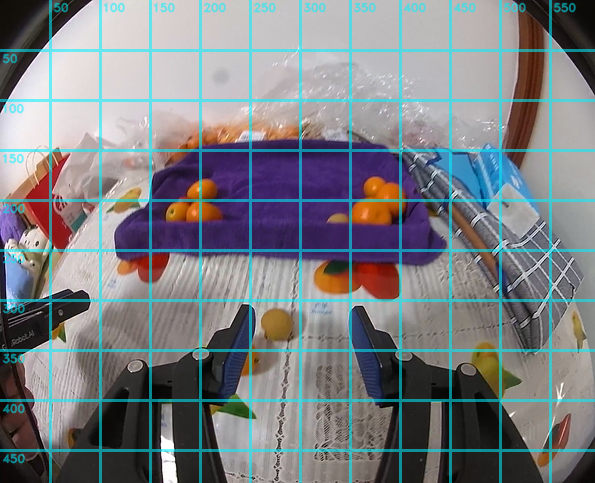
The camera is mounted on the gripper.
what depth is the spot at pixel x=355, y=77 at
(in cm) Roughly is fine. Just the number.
35

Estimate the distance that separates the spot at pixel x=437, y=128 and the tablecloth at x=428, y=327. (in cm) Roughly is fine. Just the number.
42

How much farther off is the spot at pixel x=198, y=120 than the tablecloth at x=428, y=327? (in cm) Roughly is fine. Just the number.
27

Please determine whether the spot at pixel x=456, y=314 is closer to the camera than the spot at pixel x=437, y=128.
yep

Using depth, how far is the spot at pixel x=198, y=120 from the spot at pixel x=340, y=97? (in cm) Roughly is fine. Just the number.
33

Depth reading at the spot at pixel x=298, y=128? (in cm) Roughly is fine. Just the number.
39

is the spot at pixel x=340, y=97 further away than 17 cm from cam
yep

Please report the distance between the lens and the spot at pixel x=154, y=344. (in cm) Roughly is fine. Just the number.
16

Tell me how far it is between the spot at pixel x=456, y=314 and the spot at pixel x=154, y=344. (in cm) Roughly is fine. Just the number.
28

